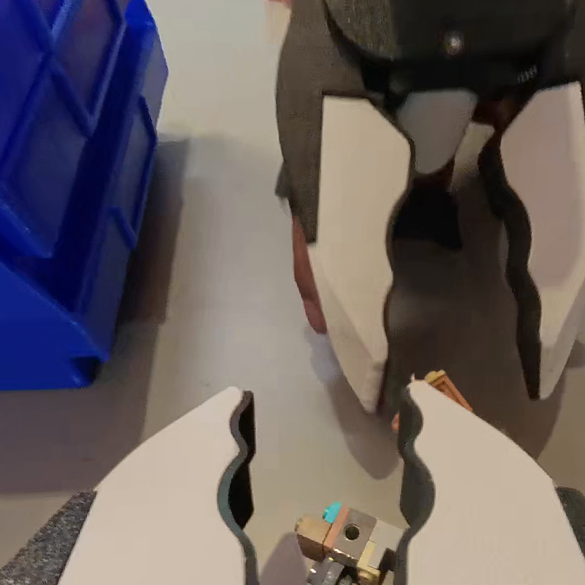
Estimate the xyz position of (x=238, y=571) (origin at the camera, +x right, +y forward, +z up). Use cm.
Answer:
(-0.8, 7.0, -4.0)

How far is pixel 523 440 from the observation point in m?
0.201

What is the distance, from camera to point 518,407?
0.694 ft

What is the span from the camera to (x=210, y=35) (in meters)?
0.437

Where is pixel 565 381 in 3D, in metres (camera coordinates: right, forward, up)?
(0.114, 0.218, -0.039)

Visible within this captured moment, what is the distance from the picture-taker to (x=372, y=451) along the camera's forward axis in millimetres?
204

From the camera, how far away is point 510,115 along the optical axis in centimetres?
19.3

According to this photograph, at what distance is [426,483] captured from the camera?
88 mm

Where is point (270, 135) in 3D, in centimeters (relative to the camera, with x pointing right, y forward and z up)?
(-1.1, 35.3, 8.2)

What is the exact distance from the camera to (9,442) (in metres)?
0.221

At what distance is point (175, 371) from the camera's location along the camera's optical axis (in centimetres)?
23.9

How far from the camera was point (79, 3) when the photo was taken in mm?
231
